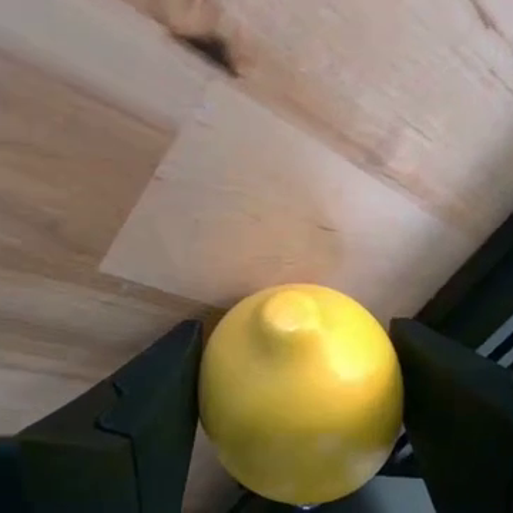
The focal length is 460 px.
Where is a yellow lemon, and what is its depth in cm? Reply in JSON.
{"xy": [301, 371], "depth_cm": 8.7}
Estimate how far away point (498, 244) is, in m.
0.143
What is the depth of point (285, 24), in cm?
8.9
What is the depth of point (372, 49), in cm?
9.7
